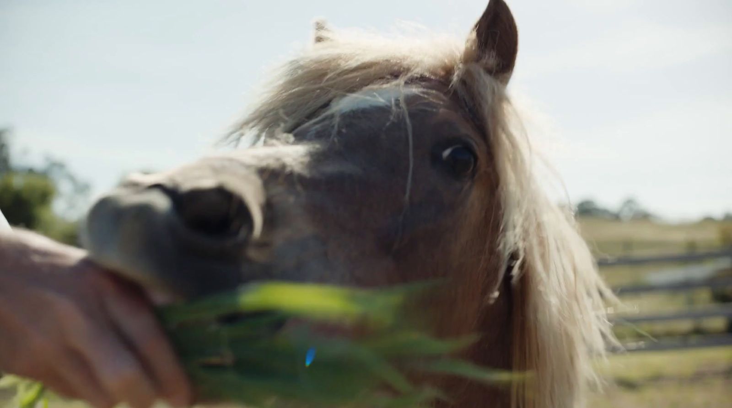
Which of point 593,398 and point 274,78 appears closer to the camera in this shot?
point 274,78

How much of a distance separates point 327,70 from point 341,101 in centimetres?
37

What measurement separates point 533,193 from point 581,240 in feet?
1.37

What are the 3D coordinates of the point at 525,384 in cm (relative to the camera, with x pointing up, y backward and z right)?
(-68, -224, 60)

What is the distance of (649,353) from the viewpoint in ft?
34.0

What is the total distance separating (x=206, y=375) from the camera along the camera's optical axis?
1.08m

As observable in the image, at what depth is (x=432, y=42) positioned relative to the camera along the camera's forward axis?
2531 mm

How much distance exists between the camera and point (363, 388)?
42.7 inches

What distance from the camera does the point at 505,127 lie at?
89.7 inches

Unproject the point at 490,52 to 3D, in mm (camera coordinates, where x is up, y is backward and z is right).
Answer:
(617, -2424, 506)

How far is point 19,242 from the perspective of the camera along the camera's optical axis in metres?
1.02

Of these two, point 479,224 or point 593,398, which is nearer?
point 479,224

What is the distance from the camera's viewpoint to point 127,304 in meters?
1.02

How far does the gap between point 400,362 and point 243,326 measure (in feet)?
1.79

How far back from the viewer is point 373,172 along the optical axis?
183cm

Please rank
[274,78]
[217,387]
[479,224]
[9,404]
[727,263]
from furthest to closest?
[727,263], [274,78], [479,224], [9,404], [217,387]

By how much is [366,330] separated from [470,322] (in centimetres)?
85

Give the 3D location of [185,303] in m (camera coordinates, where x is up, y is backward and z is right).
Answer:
(-0.19, -1.11, -0.34)

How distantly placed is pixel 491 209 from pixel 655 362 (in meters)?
9.58

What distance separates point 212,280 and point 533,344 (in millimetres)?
1447

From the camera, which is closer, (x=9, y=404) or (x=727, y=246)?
(x=9, y=404)

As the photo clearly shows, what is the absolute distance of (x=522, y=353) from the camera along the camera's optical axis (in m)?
2.25

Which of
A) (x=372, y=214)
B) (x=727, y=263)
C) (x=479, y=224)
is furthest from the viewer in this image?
(x=727, y=263)
